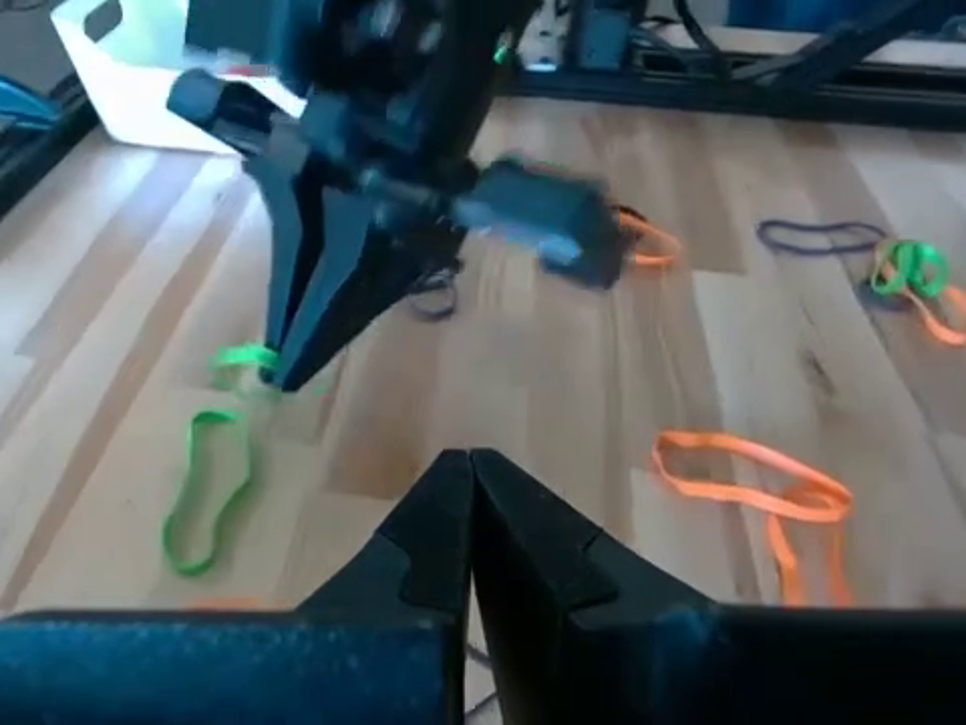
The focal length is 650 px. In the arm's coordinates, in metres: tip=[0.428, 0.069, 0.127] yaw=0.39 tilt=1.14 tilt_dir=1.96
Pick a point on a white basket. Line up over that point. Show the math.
White basket: pixel (125, 103)
Where the gripper would land: below the picture
Offset right in the picture ≈ -0.201 m
Offset up in the picture ≈ 0.358 m
Picture right, in the arm's axes = (cos(yaw), sin(yaw)) = (cos(0.39), sin(0.39)) = (0.925, 0.380)
Picture up, in the arm's axes = (-sin(yaw), cos(yaw)) = (-0.380, 0.925)
Move = offset right × picture right + offset up × picture up = -0.201 × (0.925, 0.380) + 0.358 × (-0.380, 0.925) = (-0.322, 0.255) m
New position = tip + move = (0.428, 0.069) + (-0.322, 0.255) = (0.106, 0.324) m
Distance to move = √((-0.322)² + 0.255²) = 0.411 m
Lined up before moving (within 0.02 m)? 0.411 ≥ 0.02, so no
